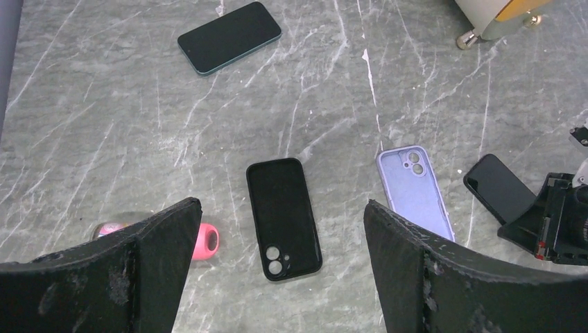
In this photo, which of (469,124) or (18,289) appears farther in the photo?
(469,124)

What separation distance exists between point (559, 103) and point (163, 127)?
2.084 ft

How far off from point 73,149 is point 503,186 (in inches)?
23.74

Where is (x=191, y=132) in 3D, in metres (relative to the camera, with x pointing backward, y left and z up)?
(-0.408, 0.138, 0.049)

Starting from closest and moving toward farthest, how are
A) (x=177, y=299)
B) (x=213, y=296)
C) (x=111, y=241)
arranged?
(x=111, y=241), (x=177, y=299), (x=213, y=296)

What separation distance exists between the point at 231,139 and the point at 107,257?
0.344 meters

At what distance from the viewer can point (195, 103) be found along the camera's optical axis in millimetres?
419

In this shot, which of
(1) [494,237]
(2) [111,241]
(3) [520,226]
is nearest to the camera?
(2) [111,241]

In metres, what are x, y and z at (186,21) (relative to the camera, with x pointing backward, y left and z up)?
(-0.450, 0.161, 0.223)

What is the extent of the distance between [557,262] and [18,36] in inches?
29.02

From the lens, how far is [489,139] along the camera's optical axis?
464 millimetres

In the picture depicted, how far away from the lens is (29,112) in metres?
0.388

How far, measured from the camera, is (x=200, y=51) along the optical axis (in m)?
0.432

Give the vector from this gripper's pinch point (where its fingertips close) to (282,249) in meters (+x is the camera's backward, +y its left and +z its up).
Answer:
(-0.232, 0.007, -0.086)

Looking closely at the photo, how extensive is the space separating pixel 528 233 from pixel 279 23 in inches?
17.95

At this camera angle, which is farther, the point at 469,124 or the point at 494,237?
the point at 469,124

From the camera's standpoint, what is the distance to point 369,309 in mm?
380

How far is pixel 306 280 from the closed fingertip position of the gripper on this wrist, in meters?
0.263

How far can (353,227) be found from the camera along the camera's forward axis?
40.3cm

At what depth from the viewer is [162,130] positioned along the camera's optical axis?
0.404 m

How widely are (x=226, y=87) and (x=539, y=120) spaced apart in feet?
1.654

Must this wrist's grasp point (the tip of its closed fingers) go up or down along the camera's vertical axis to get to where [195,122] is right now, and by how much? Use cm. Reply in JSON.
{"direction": "up", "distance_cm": 8.1}

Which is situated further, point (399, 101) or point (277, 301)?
point (399, 101)

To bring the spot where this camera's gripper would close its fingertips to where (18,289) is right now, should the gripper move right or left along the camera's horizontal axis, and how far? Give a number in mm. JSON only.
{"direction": "left", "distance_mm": 41}

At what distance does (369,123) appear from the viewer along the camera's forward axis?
444 millimetres

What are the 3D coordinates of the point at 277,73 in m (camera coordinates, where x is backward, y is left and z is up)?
(-0.446, 0.024, 0.142)

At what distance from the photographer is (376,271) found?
0.413 feet
